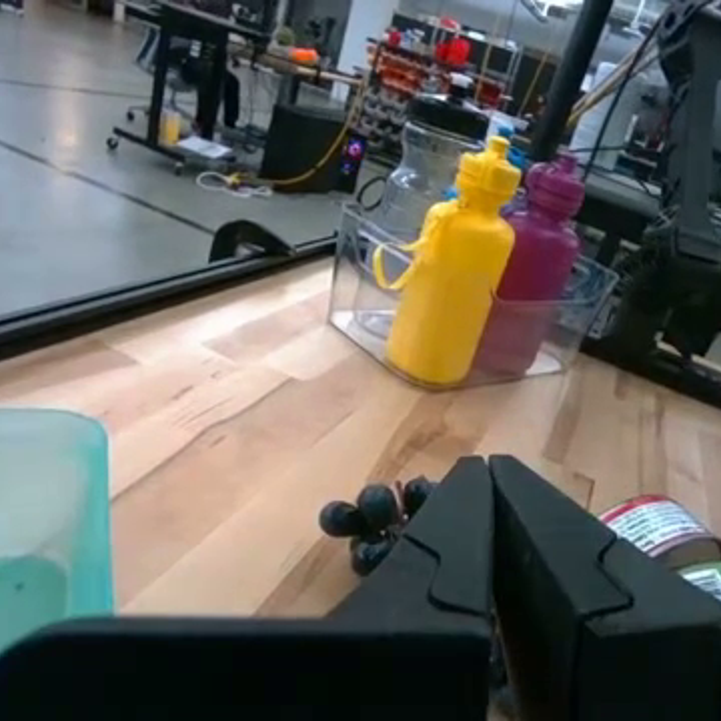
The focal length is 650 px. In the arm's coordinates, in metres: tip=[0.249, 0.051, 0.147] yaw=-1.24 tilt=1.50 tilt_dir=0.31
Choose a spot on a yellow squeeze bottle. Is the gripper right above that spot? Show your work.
Yellow squeeze bottle: at (449, 281)
Where the gripper would land: below the picture
Error right in the picture ≈ 0.024 m
Error up in the picture ≈ 0.386 m
Picture right, in the arm's axes = (cos(yaw), sin(yaw)) = (cos(-1.24), sin(-1.24)) = (0.325, -0.946)
Picture up, in the arm's axes = (-sin(yaw), cos(yaw)) = (0.946, 0.325)
Move = error right × picture right + error up × picture up = 0.024 × (0.325, -0.946) + 0.386 × (0.946, 0.325) = (0.373, 0.103) m
Goal = tip + move = (0.249, 0.051) + (0.373, 0.103) = (0.622, 0.154) m
Distance to move = √(0.373² + 0.103²) = 0.387 m
Lined up (within 0.02 m)? 0.387 ≥ 0.02, so no
